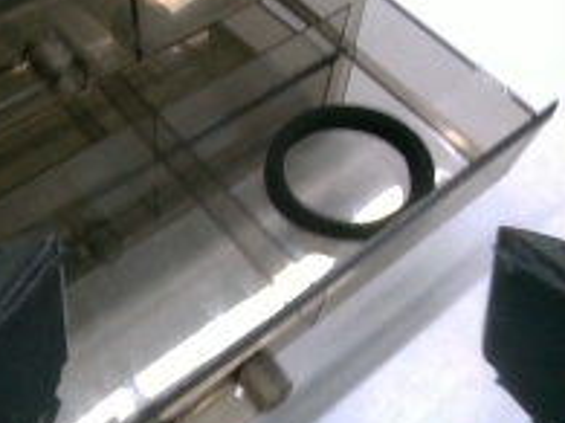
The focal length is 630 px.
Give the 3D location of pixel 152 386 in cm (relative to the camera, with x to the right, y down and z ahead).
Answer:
(-3.8, 5.1, 17.9)

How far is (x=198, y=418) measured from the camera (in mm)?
125

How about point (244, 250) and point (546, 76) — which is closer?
point (244, 250)

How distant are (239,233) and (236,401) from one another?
9.1 cm

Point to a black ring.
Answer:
[349,172]

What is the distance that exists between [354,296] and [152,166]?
86mm

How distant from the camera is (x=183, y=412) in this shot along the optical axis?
0.122 metres

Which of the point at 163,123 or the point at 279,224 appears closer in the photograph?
the point at 279,224

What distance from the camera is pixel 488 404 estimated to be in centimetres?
18.8

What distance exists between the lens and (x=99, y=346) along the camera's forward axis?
184 millimetres

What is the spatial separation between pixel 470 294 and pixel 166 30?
0.127 m

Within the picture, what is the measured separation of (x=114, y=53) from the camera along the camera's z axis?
0.477ft

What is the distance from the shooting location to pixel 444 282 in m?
0.212

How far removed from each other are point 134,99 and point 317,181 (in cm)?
7.9

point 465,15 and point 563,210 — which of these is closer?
point 563,210

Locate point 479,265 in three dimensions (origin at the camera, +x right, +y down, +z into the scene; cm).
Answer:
(6.5, 1.8, 21.8)

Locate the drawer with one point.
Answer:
(404, 195)

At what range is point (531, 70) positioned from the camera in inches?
11.05

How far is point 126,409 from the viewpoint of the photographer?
174 millimetres
